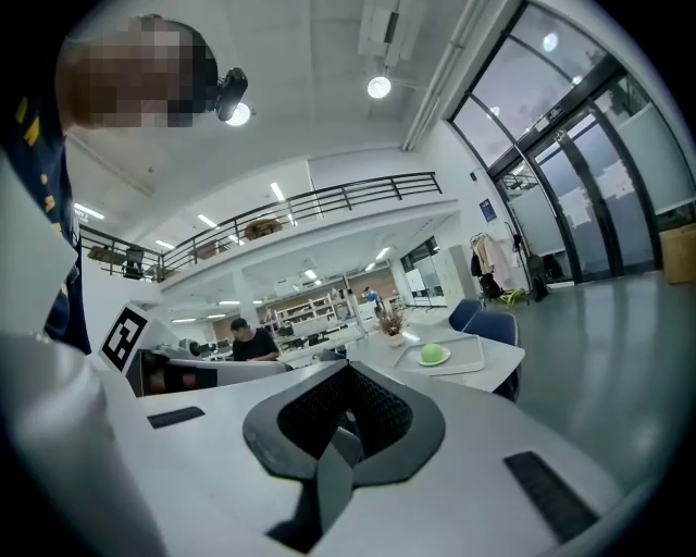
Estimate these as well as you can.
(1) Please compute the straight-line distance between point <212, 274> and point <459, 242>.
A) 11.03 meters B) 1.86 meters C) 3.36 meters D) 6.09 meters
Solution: D
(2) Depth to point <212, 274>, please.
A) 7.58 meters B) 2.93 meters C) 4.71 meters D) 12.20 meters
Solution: B
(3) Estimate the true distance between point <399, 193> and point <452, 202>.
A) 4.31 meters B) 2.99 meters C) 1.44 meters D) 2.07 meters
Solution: C
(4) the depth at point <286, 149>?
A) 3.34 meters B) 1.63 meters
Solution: A
